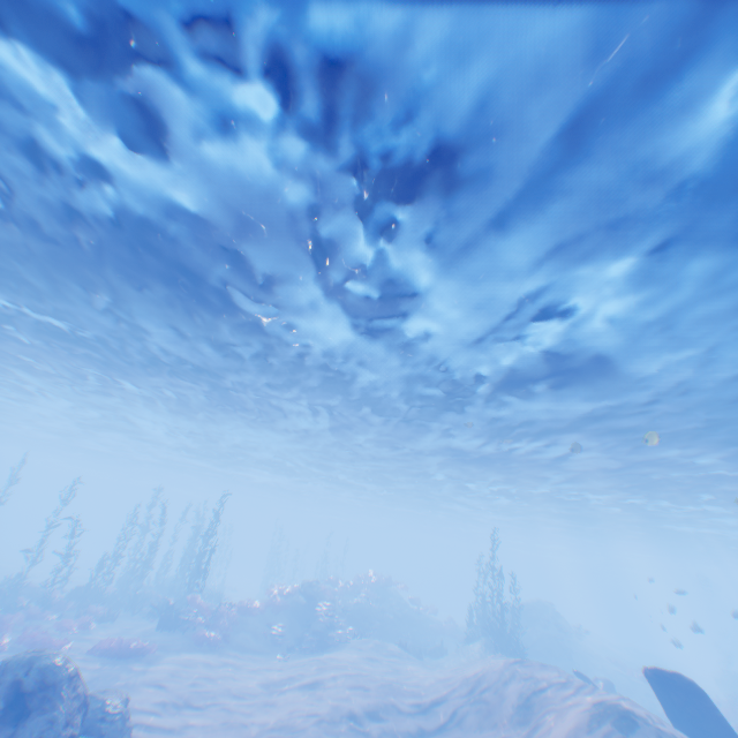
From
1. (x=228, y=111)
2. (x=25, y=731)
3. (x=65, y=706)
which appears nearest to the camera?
(x=228, y=111)

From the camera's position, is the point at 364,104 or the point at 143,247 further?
the point at 143,247

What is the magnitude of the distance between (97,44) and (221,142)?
230 centimetres

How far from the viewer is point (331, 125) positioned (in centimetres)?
707

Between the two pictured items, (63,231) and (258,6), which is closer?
(258,6)

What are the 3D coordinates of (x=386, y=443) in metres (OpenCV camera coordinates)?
(1.23, 5.12, 25.39)

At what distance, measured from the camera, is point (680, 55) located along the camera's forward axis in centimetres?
543

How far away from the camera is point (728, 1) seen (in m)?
4.88

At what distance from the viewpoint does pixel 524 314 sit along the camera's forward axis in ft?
36.5

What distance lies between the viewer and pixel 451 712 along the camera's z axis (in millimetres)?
12547

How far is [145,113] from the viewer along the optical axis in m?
7.44

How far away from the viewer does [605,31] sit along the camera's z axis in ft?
17.5

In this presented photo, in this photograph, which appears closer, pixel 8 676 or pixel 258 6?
pixel 258 6

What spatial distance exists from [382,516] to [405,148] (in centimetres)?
6635

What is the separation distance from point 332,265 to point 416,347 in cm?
479

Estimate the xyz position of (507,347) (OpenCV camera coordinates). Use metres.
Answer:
(4.83, -0.74, 12.83)

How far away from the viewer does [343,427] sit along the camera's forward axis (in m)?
23.7

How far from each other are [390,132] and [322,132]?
1341 mm

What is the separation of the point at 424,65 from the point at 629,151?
3.99 metres

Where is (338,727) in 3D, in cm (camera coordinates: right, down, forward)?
(-96, 1130, 1165)

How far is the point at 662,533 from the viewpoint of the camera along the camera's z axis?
3922cm

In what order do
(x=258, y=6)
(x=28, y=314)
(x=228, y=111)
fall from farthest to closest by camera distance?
(x=28, y=314) > (x=228, y=111) > (x=258, y=6)

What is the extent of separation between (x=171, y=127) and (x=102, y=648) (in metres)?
21.0
